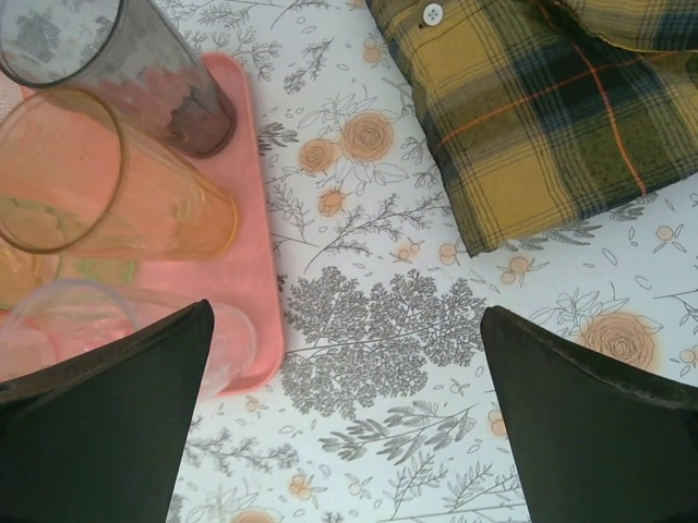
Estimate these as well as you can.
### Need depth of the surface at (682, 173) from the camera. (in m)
0.25 metres

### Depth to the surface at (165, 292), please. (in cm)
34 centimetres

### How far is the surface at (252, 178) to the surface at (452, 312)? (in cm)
18 centimetres

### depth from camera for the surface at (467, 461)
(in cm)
28 centimetres

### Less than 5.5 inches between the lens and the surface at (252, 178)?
No

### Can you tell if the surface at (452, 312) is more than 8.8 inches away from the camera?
Yes

